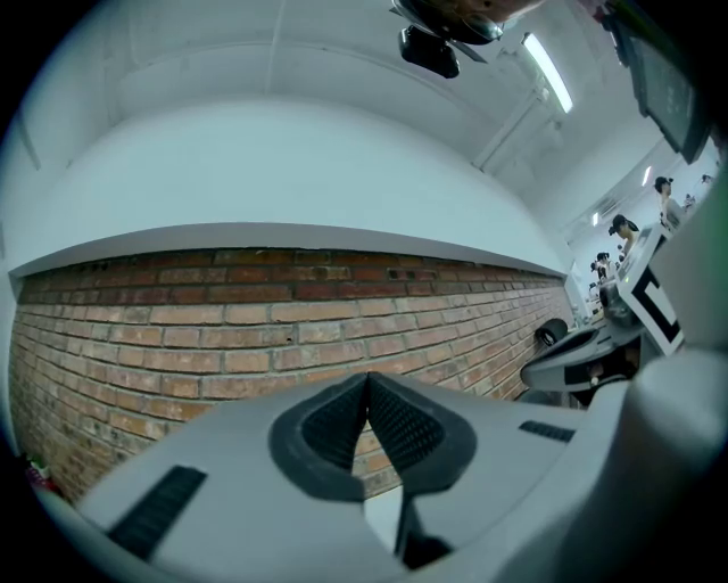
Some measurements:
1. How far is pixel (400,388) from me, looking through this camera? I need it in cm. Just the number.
8.5
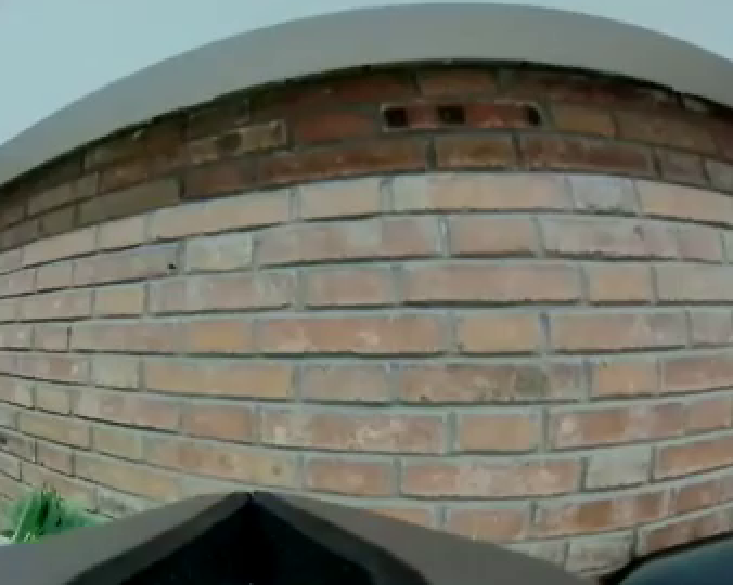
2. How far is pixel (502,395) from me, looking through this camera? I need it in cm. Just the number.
38.9
